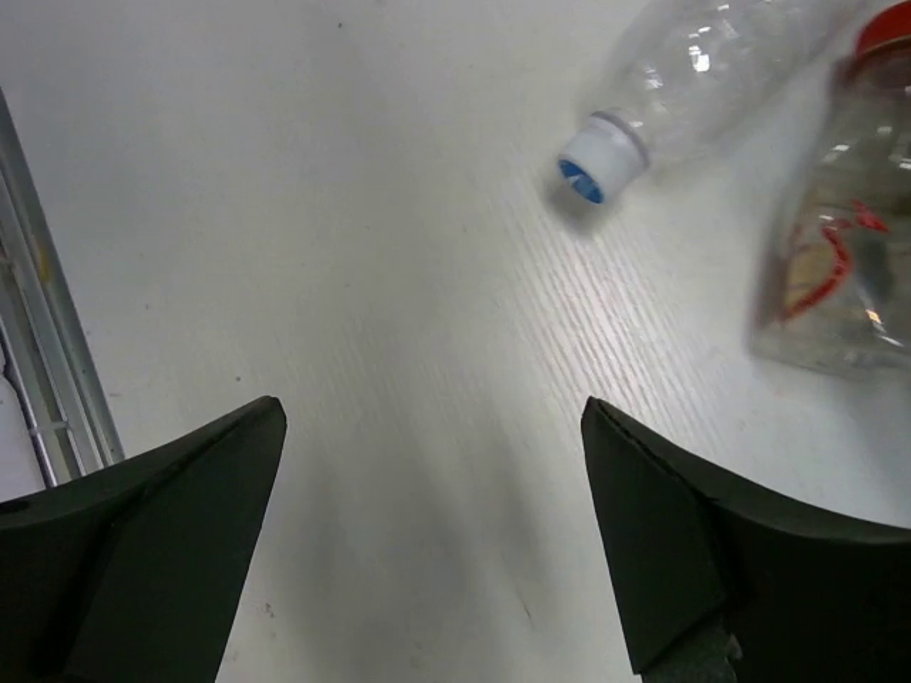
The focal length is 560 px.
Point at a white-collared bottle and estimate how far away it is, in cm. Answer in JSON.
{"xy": [683, 78], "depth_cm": 23.1}
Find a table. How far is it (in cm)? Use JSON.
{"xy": [356, 285], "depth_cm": 26.9}
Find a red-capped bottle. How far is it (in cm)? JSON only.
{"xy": [840, 242], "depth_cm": 21.2}
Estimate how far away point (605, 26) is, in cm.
26.7
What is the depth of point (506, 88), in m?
0.269
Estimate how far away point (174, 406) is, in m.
0.274
